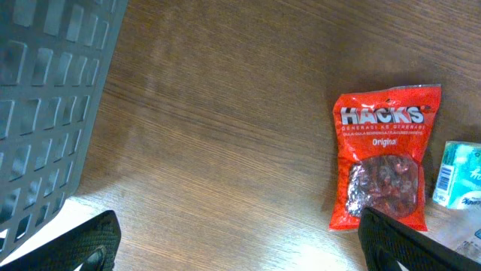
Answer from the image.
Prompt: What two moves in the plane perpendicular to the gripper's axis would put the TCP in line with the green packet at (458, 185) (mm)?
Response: 243mm right / 96mm down

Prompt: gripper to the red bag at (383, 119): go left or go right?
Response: Right

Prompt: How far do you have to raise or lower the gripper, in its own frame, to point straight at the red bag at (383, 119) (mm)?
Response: 26mm down

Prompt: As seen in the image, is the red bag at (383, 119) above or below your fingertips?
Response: Above

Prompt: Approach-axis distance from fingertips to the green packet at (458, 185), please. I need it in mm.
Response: 147mm

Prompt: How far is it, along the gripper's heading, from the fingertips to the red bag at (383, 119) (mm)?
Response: 170mm

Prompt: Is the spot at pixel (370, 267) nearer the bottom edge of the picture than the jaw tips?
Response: Yes

